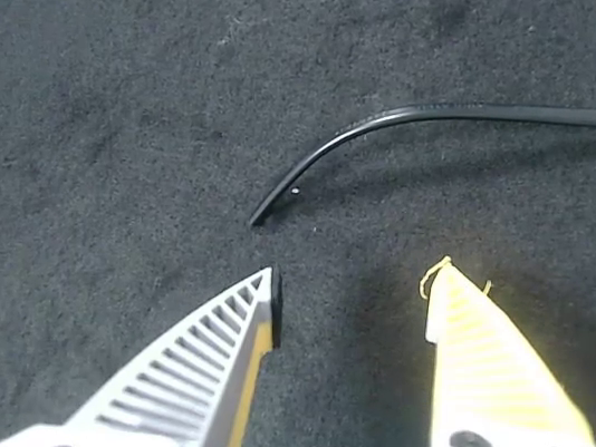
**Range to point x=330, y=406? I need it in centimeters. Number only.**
14.5

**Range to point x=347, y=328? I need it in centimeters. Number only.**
14.8

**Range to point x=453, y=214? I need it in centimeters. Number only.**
14.8

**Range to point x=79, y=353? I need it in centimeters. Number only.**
16.3

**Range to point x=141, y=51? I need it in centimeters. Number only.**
18.3

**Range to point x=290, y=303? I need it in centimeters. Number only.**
15.3

